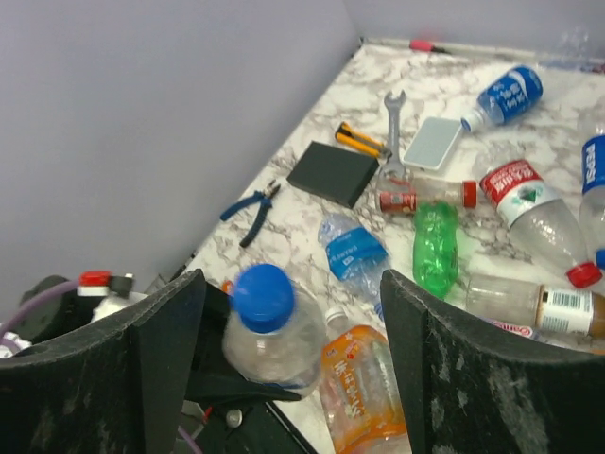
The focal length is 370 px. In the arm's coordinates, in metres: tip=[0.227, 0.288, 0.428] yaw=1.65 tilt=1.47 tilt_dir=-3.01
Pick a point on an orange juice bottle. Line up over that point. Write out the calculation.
Orange juice bottle: pixel (357, 385)
Spot straight below the gripper: (451, 409)
Offset right in the picture ≈ -0.100 m
Offset up in the picture ≈ 0.029 m
Picture right, in the arm's axes = (cos(yaw), sin(yaw)) = (cos(1.65), sin(1.65)) = (-0.079, 0.997)
Picture up, in the arm's axes = (-sin(yaw), cos(yaw)) = (-0.997, -0.079)
Move = offset right × picture right + offset up × picture up = -0.100 × (-0.079, 0.997) + 0.029 × (-0.997, -0.079) = (-0.021, -0.102) m
Target = tip + move = (0.227, 0.288) + (-0.021, -0.102) = (0.206, 0.186) m
Length of the move = √((-0.021)² + (-0.102)²) = 0.104 m
Lined up before the move (within 0.02 m)? 0.104 ≥ 0.02, so no
